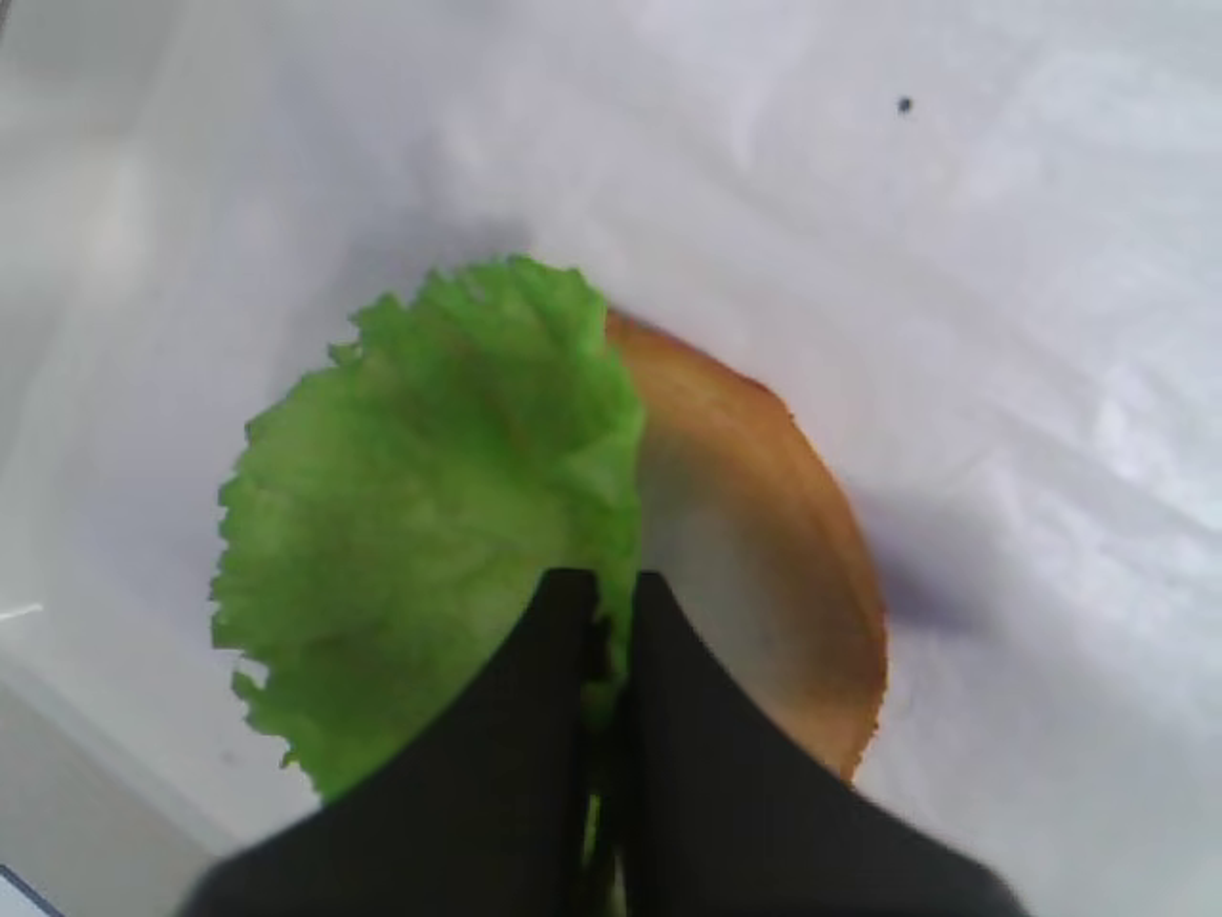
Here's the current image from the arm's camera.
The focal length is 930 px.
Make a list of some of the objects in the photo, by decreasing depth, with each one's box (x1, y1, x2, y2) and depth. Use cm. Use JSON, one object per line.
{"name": "round bread bun", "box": [607, 313, 886, 779], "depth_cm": 13.8}
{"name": "white paper sheet", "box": [0, 0, 1222, 917], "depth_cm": 13.6}

